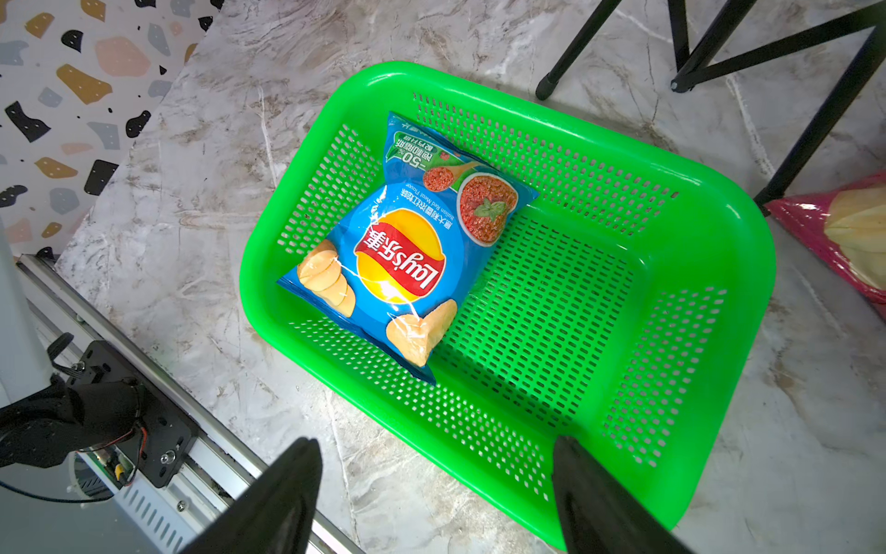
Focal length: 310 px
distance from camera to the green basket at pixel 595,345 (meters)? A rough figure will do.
0.30
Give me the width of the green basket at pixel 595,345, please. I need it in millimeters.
268
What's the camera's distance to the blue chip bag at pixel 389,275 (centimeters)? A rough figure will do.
27
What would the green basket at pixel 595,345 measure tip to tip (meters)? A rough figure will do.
0.38
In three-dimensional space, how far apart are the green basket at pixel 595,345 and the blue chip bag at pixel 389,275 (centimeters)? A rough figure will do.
21
